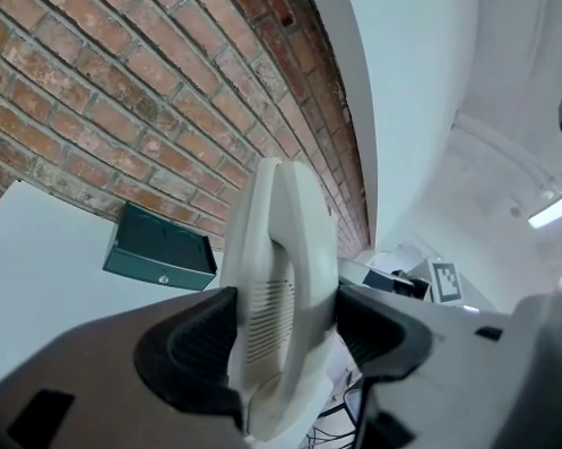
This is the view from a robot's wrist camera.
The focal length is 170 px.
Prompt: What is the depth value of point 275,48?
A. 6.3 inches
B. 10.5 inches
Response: B

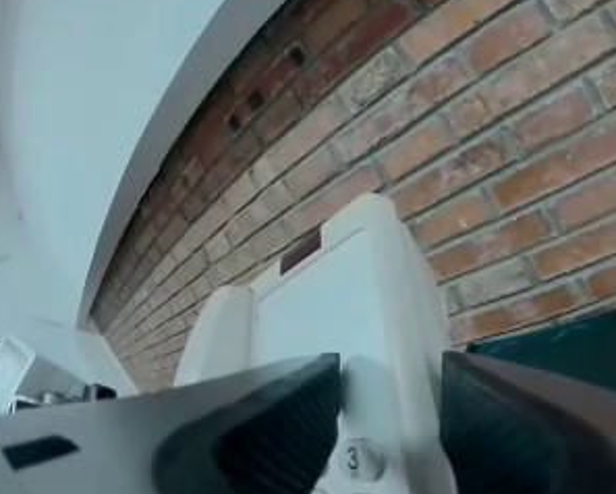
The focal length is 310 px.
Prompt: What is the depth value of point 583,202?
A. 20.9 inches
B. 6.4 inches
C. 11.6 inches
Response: C

